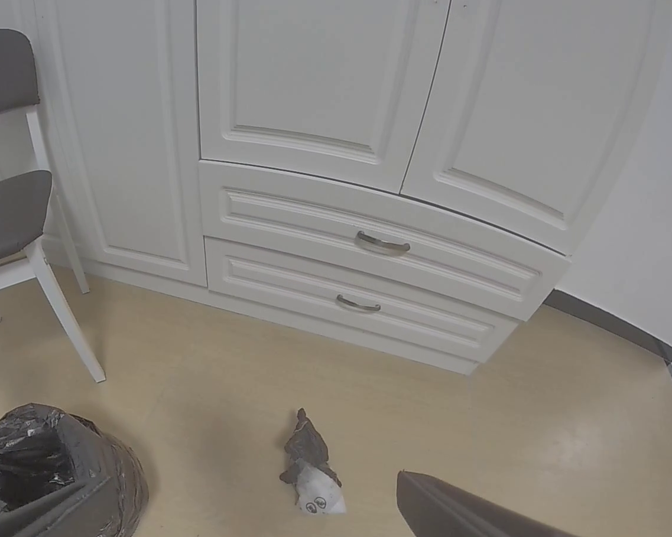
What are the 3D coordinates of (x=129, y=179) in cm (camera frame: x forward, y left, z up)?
(61.8, 47.0, 23.4)

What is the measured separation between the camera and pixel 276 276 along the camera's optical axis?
74.9cm

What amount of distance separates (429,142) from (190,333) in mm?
720

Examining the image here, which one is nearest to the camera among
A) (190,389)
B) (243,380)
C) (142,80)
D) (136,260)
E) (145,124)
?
(142,80)

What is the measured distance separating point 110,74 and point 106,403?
2.425ft

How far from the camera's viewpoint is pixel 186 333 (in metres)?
0.757

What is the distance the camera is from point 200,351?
723 mm

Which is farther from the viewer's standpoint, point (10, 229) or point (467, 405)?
point (467, 405)

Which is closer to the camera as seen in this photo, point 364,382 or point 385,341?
point 364,382

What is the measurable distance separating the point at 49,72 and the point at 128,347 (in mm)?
725

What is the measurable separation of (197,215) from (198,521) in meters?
0.662

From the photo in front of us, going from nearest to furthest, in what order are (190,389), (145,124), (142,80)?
(142,80) → (145,124) → (190,389)

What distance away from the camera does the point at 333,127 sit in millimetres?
545

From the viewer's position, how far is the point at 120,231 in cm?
71.1

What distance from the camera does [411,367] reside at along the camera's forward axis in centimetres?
86.5

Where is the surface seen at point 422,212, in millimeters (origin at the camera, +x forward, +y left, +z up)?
(603, -166, 107)

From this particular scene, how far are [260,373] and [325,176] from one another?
1.586 feet

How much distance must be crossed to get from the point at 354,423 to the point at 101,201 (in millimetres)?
866

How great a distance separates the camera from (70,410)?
47.9cm

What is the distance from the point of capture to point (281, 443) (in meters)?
0.590

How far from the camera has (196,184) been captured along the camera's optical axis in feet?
2.034

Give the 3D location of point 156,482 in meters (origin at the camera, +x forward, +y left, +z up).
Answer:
(0.437, 0.338, -0.421)

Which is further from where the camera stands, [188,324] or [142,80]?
[188,324]
